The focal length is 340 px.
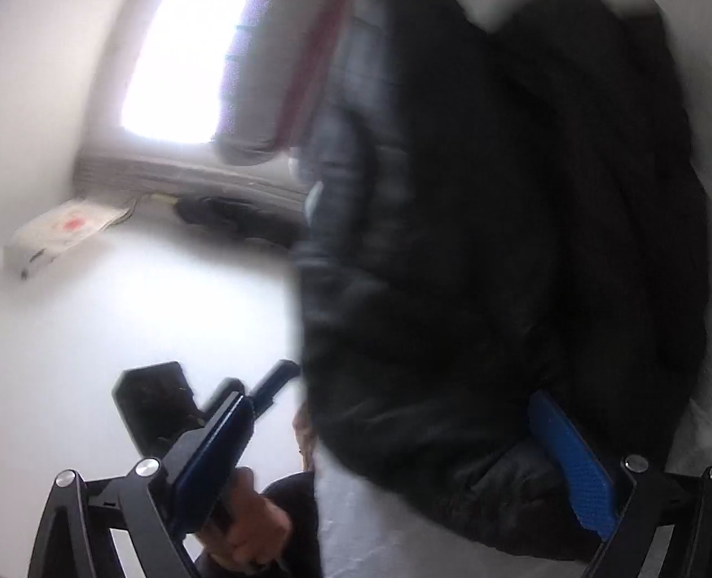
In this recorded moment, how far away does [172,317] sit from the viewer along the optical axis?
5.294ft

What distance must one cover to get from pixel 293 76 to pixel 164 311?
1.434 m

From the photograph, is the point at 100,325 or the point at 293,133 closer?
the point at 293,133

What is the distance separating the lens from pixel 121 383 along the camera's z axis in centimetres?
19.7

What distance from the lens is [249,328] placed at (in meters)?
1.775

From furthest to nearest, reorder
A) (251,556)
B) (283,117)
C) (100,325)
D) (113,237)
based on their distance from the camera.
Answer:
1. (113,237)
2. (100,325)
3. (283,117)
4. (251,556)

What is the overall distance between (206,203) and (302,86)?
1.799 m

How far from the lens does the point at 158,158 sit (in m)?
2.151

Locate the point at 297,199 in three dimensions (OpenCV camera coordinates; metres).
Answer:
(-0.431, -0.647, 2.395)

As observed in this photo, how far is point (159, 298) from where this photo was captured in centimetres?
168.2

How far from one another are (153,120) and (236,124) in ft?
6.566

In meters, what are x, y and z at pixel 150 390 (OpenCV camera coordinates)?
(-0.150, 0.071, 0.205)

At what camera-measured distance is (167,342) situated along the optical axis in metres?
1.465

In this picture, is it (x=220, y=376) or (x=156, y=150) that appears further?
(x=156, y=150)

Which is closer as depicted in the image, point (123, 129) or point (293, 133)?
point (293, 133)

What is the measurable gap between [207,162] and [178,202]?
36.0 centimetres

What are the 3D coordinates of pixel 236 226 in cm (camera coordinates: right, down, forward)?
(-85.8, -45.0, 230.9)

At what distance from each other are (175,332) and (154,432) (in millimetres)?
1565

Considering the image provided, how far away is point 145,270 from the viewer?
70.90 inches

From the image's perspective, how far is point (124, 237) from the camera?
6.445 feet

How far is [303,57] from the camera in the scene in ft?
2.035

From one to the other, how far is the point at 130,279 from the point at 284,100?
5.154 ft

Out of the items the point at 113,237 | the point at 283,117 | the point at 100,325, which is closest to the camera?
the point at 283,117
